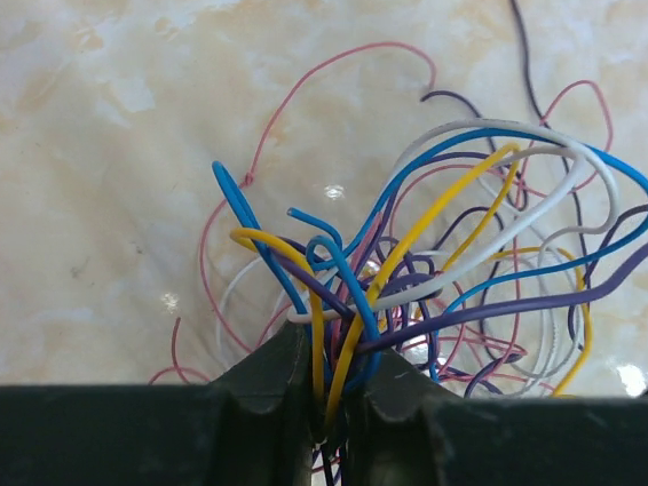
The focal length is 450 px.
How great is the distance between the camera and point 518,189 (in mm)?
216

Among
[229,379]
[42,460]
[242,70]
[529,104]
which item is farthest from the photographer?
[529,104]

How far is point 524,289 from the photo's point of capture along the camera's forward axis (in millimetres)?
211

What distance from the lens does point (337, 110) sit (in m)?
0.196

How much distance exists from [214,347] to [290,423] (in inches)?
4.60

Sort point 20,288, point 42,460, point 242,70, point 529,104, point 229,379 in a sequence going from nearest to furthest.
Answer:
point 42,460, point 229,379, point 20,288, point 242,70, point 529,104

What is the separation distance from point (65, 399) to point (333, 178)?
0.166 meters

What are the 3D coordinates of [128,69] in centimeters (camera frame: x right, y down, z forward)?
(-7.7, -6.8, 17.6)

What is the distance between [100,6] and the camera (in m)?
0.175

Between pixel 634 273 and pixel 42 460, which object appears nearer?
pixel 42 460

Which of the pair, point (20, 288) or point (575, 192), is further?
point (575, 192)

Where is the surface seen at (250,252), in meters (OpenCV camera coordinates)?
(-0.030, 0.004, 0.182)

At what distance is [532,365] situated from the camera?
210mm

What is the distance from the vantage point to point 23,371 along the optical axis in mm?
158

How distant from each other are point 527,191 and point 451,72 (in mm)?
68

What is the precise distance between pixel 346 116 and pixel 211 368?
0.120 m

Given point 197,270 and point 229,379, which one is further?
point 197,270

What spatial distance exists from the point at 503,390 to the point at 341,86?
157mm

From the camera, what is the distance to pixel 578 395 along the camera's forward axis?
0.725ft

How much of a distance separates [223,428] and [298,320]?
8.1cm

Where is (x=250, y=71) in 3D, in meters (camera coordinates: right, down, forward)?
(-0.031, -0.072, 0.188)

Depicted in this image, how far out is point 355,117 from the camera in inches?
7.81

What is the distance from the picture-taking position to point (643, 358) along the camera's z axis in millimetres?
228
